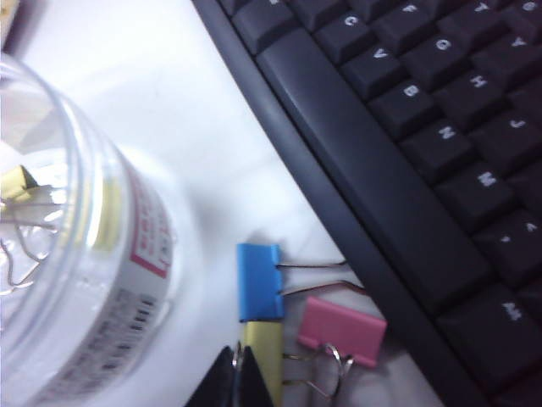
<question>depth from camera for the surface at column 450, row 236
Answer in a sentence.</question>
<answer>The estimated depth of the surface at column 450, row 236 from the camera is 11.5 cm.</answer>
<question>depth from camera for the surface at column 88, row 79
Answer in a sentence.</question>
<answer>The estimated depth of the surface at column 88, row 79 from the camera is 18.0 cm.</answer>
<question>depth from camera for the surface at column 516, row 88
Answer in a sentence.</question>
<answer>The estimated depth of the surface at column 516, row 88 from the camera is 12.8 cm.</answer>
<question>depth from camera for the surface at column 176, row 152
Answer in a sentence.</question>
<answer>The estimated depth of the surface at column 176, row 152 from the camera is 16.1 cm.</answer>
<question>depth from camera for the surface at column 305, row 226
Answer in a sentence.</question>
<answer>The estimated depth of the surface at column 305, row 226 from the camera is 14.4 cm.</answer>
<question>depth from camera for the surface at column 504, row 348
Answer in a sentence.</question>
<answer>The estimated depth of the surface at column 504, row 348 from the camera is 10.4 cm.</answer>
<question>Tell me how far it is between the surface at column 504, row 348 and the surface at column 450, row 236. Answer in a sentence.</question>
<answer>The 3D distance between the surface at column 504, row 348 and the surface at column 450, row 236 comes to 3.3 cm.</answer>
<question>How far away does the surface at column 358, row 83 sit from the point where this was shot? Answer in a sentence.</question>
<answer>From the lens, the surface at column 358, row 83 is about 13.8 cm away.</answer>
